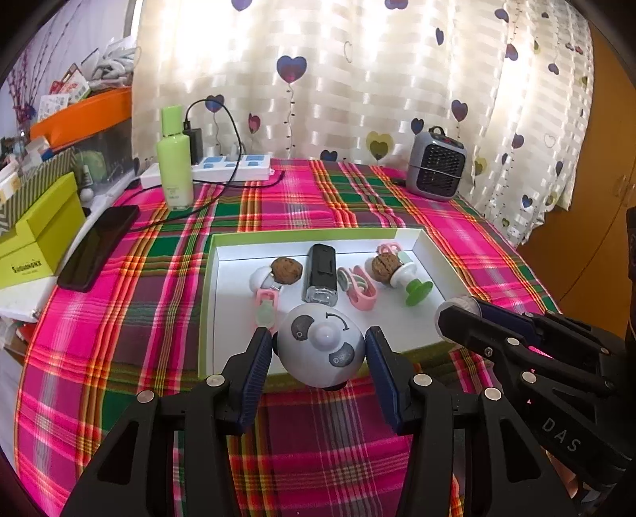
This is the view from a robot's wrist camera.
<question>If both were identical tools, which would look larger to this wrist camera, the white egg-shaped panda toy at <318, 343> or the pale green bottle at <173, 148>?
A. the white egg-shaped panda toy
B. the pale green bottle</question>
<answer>A</answer>
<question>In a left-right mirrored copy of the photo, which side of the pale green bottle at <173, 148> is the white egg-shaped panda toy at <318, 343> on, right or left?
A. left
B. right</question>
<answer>A</answer>
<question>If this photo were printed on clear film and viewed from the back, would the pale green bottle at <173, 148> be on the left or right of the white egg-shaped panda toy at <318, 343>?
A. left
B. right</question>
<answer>B</answer>
